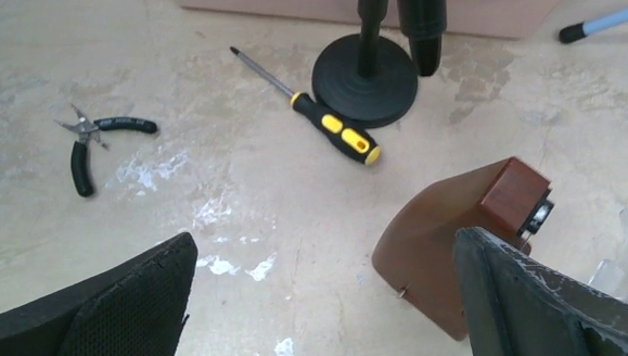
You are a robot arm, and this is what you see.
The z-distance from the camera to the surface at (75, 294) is 97 millimetres.
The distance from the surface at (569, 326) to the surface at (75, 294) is 92 millimetres.
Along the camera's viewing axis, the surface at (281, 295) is 414 millimetres out.
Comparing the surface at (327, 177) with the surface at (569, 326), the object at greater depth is the surface at (327, 177).
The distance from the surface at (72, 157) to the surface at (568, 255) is 473 millimetres.
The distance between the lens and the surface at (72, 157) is 458 millimetres.
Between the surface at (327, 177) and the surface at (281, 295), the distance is 116 millimetres.
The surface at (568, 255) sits 412 millimetres from the camera.
